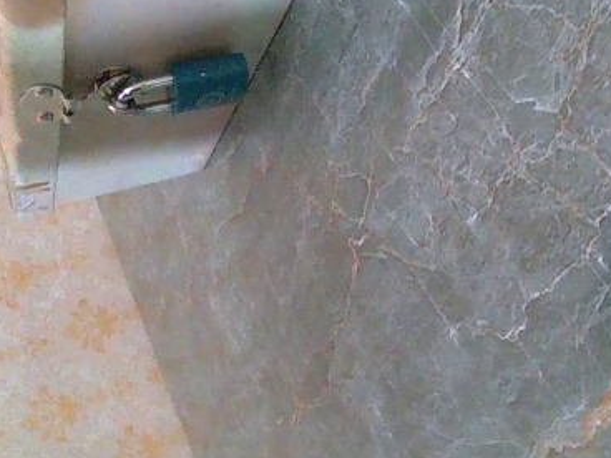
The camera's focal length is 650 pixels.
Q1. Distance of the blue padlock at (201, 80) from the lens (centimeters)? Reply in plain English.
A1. The blue padlock at (201, 80) lies at roughly 22.4 centimeters from the camera.

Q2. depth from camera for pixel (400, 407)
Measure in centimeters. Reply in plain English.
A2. Pixel (400, 407) appears at a camera distance of 22.8 centimeters.

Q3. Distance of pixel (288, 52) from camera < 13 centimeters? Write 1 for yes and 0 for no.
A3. 0

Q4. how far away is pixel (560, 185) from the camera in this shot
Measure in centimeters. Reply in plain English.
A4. From the lens, pixel (560, 185) is about 13.6 centimeters away.

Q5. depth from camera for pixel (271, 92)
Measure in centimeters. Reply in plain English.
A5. In this image, the depth of pixel (271, 92) is roughly 24.9 centimeters.

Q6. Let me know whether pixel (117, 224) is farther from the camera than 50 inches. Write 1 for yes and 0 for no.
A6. 0

